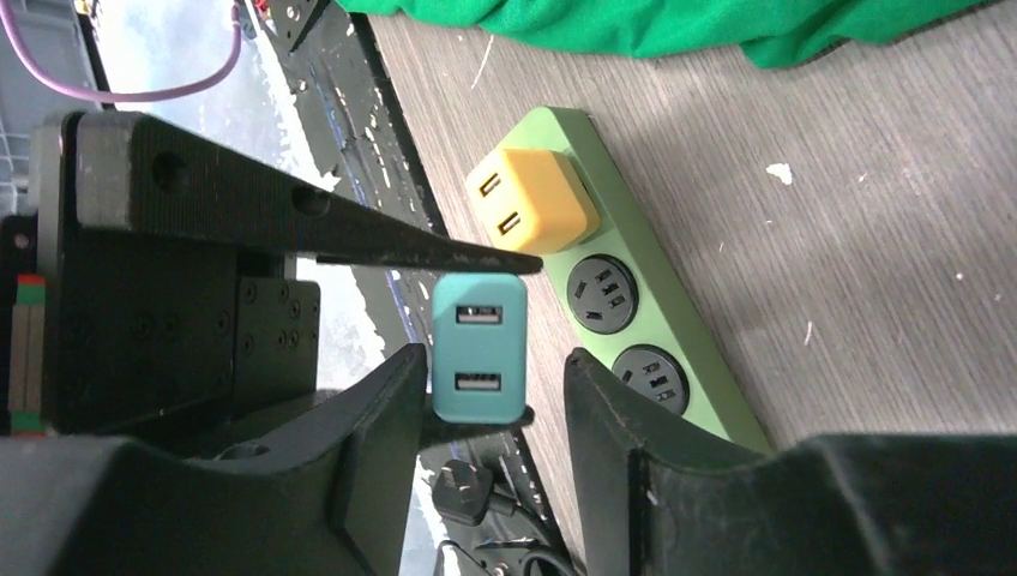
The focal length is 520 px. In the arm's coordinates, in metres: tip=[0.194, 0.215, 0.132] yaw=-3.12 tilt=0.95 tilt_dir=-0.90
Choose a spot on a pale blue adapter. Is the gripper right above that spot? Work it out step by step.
Pale blue adapter: pixel (477, 360)
Spot straight below the gripper: (491, 357)
Offset right in the image ≈ 0.004 m
Offset up in the image ≈ 0.002 m
Image right, in the arm's axes = (cos(yaw), sin(yaw)) = (cos(-3.12), sin(-3.12)) = (-1.000, -0.022)
Image up, in the arm's axes = (-sin(yaw), cos(yaw)) = (0.022, -1.000)
Move = offset right · image right + offset up · image up = 0.004 · (-1.000, -0.022) + 0.002 · (0.022, -1.000) = (-0.004, -0.002) m
New position = tip + move = (0.194, 0.215) + (-0.004, -0.002) = (0.190, 0.213) m
Length of the move = √((-0.004)² + (-0.002)²) = 0.004 m
Lined up (within 0.02 m)? 0.004 < 0.02, so yes
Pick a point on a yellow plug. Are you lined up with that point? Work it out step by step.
Yellow plug: pixel (531, 201)
Spot straight below the gripper: (491, 357)
Offset right in the image ≈ -0.025 m, after correcting for the viewing angle (in raw pixels, the point is right of the landing spot)
Offset up in the image ≈ 0.045 m
Image right, in the arm's axes = (cos(yaw), sin(yaw)) = (cos(-3.12), sin(-3.12)) = (-1.000, -0.022)
Image up, in the arm's axes = (-sin(yaw), cos(yaw)) = (0.022, -1.000)
Move = offset right · image right + offset up · image up = -0.025 · (-1.000, -0.022) + 0.045 · (0.022, -1.000) = (0.026, -0.044) m
New position = tip + move = (0.194, 0.215) + (0.026, -0.044) = (0.220, 0.171) m
Length of the move = √(0.026² + (-0.044)²) = 0.051 m
Lined up (within 0.02 m)? 0.051 ≥ 0.02, so no
